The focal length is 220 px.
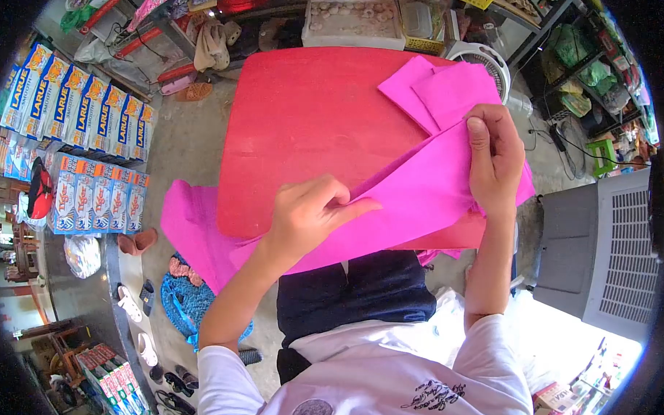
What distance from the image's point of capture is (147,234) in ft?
2.83

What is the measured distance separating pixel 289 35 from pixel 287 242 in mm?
921

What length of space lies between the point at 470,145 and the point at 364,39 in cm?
79.0

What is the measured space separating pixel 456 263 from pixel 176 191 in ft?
3.83

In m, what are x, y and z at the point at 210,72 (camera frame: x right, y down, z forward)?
(-0.655, -0.733, 0.912)

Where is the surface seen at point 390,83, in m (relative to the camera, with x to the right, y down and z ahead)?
(0.118, -0.245, 0.386)

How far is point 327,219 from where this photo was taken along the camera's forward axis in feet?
0.81

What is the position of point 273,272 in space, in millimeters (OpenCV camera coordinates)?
(-74, 84, 270)

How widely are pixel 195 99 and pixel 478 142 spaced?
48.61 inches

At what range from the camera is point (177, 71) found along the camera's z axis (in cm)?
89.2

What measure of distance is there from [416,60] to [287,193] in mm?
401

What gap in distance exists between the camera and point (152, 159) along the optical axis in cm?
91.4

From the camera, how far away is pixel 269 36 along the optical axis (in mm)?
747

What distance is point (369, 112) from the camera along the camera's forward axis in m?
0.39

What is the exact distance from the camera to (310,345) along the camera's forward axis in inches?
16.97

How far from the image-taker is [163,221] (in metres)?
0.64

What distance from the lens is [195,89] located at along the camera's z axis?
0.91 meters
